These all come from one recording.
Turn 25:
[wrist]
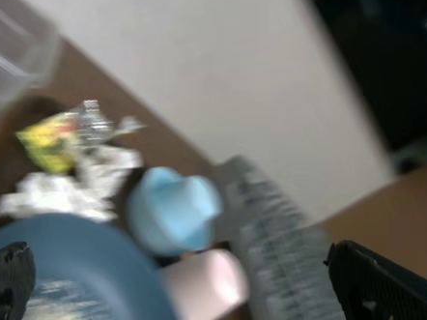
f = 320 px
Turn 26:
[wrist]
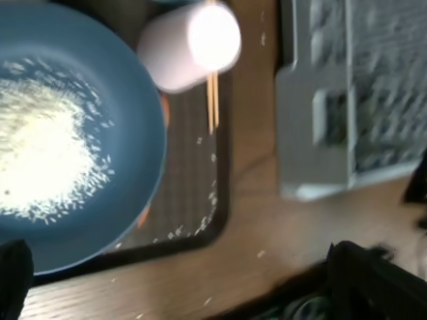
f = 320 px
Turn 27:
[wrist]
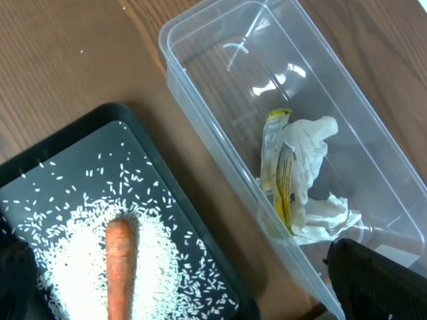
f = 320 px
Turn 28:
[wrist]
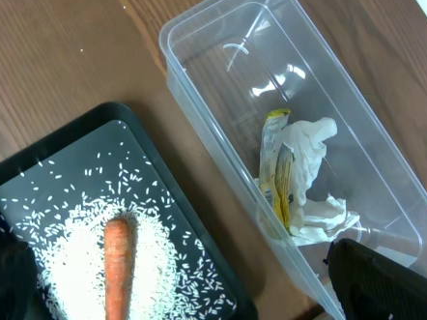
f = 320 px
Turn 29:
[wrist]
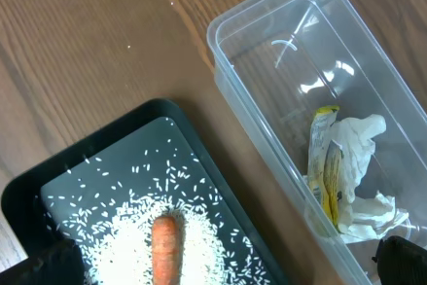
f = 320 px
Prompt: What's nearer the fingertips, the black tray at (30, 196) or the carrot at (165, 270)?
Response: the carrot

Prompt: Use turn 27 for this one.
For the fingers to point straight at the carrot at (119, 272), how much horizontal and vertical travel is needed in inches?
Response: 2.4 inches left, 7.0 inches down

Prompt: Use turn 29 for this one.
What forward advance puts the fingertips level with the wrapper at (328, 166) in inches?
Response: 7.5 inches

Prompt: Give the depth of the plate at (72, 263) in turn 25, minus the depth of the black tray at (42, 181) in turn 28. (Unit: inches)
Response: -2.4 inches

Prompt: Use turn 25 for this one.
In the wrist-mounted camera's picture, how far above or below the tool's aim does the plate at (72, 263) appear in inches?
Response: 5.4 inches down

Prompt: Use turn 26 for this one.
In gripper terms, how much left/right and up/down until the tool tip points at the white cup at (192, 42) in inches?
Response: 0.4 inches right, 1.4 inches up

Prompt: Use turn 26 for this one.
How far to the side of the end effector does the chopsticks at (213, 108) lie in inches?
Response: 1.5 inches right

